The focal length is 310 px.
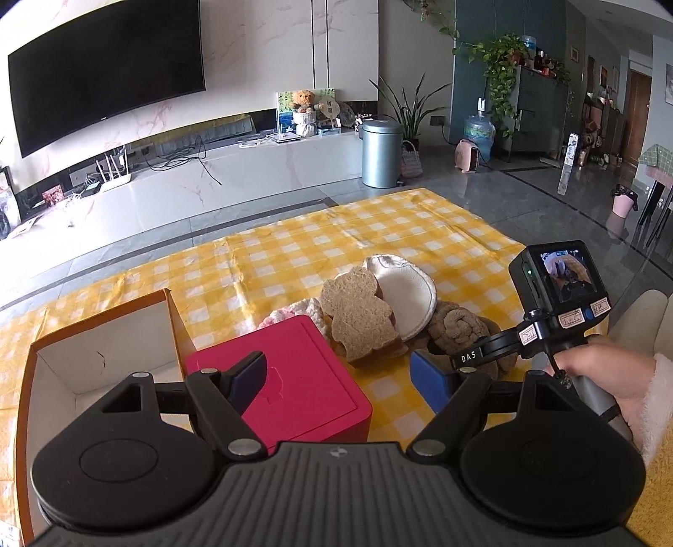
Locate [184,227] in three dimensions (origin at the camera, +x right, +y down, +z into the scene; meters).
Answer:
(-0.828, -0.288, 1.534)

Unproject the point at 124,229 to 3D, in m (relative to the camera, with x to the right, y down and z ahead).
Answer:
(-1.190, -0.287, 1.442)

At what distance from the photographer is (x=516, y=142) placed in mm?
2419

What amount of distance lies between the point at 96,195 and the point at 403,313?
5.559ft

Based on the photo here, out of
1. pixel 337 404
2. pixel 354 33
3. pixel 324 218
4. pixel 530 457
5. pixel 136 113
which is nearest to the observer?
pixel 530 457

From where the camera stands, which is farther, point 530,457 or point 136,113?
point 136,113

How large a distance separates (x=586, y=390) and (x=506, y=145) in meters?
2.982

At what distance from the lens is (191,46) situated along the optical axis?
1180 mm

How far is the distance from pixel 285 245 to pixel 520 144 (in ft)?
9.549

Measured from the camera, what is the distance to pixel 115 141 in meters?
1.352

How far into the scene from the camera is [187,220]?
62.50 inches

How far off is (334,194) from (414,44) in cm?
141.4

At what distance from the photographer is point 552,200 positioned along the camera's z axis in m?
1.865

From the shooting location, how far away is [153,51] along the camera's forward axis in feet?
3.590

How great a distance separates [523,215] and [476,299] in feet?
5.104

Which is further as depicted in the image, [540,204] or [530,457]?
[540,204]

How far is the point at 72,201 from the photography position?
1229 millimetres

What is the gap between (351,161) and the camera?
1.917 m

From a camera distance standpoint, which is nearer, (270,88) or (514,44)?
(270,88)

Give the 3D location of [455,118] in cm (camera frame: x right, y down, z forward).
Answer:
(102.9, -142.2, 236.2)

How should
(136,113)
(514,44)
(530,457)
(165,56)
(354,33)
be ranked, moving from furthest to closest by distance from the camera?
(514,44), (354,33), (136,113), (165,56), (530,457)

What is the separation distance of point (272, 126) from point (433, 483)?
83.11 inches

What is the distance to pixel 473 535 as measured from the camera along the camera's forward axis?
3.7 cm
